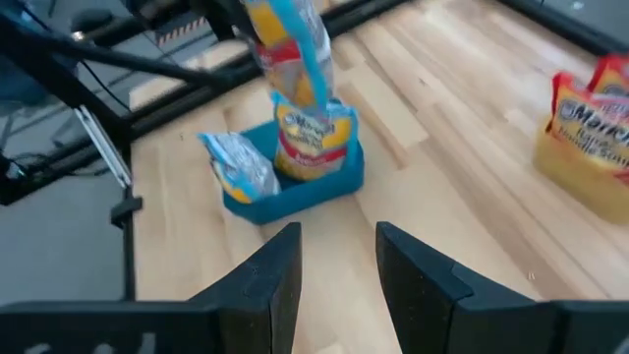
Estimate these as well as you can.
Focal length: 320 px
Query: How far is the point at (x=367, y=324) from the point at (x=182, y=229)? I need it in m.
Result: 0.300 m.
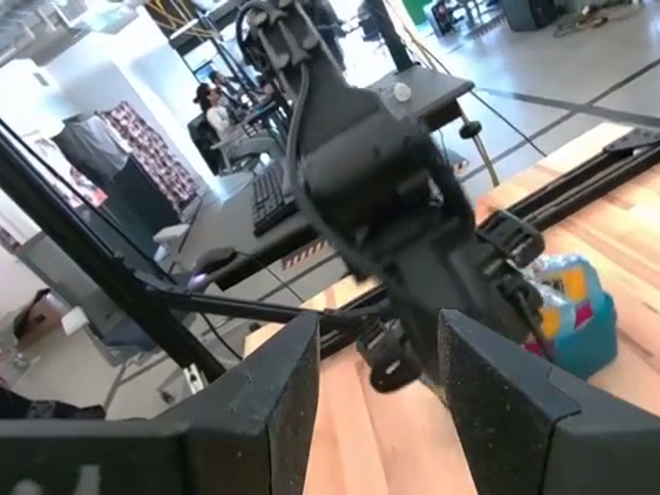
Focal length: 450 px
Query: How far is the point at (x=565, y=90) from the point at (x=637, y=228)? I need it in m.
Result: 3.066 m.
